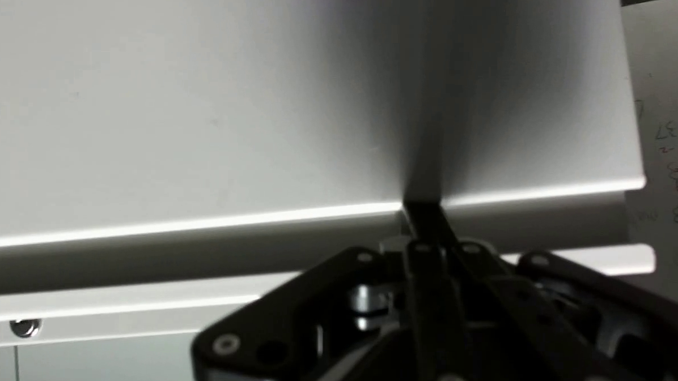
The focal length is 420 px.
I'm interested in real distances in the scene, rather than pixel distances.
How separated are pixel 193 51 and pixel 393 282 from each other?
0.430 ft

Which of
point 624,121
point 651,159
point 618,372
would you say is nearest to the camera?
point 618,372

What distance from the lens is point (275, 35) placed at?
6.92 inches

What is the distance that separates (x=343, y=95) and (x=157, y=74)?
82 mm

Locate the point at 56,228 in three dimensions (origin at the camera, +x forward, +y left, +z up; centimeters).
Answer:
(18.8, 12.7, -1.7)

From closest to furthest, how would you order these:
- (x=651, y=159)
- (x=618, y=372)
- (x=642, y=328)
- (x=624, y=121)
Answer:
(x=618, y=372), (x=642, y=328), (x=624, y=121), (x=651, y=159)

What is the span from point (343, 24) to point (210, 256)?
115 millimetres

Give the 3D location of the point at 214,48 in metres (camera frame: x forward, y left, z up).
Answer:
(0.179, 0.053, 0.061)

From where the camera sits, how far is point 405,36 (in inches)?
6.68

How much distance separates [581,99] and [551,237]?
56 millimetres

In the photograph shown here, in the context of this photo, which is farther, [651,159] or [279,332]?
[651,159]

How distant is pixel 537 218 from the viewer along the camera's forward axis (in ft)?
0.552

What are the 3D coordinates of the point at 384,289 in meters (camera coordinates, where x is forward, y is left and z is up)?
(0.121, -0.013, -0.029)

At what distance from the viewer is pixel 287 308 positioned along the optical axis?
0.097 m

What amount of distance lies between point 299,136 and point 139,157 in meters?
0.072

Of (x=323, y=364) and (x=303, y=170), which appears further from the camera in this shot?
(x=303, y=170)

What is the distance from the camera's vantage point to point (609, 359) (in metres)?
0.074

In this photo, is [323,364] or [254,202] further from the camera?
[254,202]

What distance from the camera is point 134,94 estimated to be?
18.3cm

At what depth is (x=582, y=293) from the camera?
4.20 inches

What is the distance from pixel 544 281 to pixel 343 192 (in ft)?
0.279

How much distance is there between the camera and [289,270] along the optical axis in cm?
17.9

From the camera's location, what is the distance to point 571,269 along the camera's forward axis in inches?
4.52
